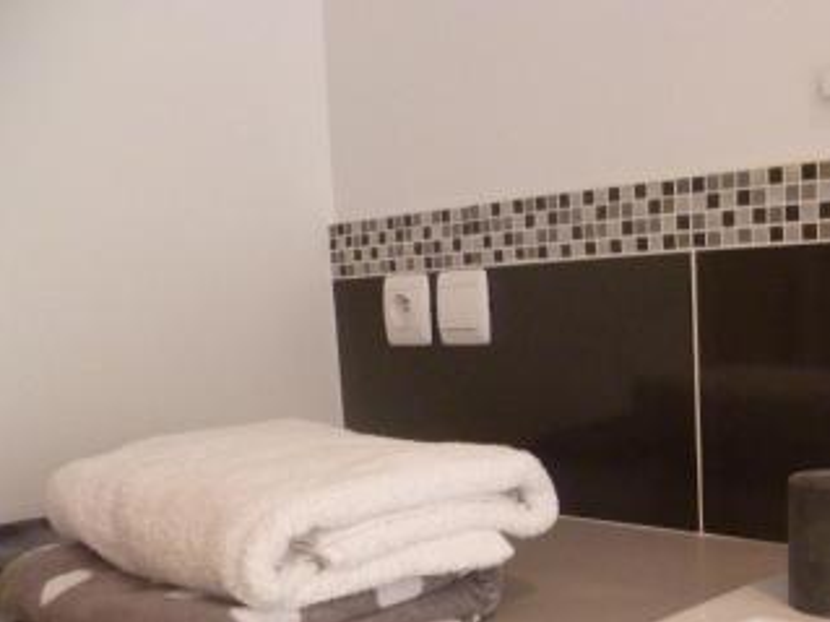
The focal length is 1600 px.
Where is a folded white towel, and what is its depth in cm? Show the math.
Location: (297, 508)
Endpoints: (48, 508), (552, 508)
Span in the image = 552 - 48 = 504 px
Actual span ≈ 36.2 cm
Distance from the camera = focal length × actual span / span in the image = 1600 × 36.2 / 504 = 114.9 cm
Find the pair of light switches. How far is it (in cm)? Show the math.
Location: (448, 308)
Endpoints: (383, 308), (487, 308)
Span in the image = 487 - 383 = 104 px
Actual span ≈ 10.5 cm
Distance from the camera = focal length × actual span / span in the image = 1600 × 10.5 / 104 = 161.5 cm
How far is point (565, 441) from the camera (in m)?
1.55
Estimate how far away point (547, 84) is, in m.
1.52
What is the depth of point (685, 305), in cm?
143.0
